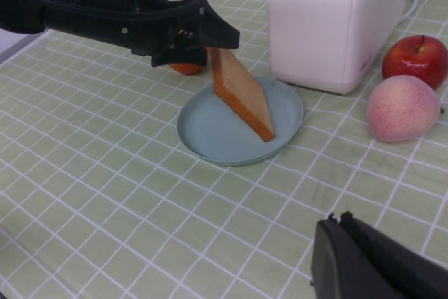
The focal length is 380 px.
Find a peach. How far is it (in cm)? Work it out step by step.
Position in the image: (403, 102)
Opposite edges: (392, 76), (412, 138)
Size in pixels = √((412 - 392)² + (138 - 76)²) = 65 px
Physical size ≈ 7.9 cm
Depth = focal length · physical size / size in pixels = 380 · 7.9 / 65 = 46.2 cm
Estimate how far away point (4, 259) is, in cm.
52.4
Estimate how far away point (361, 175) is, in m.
0.465
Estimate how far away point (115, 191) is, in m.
0.559
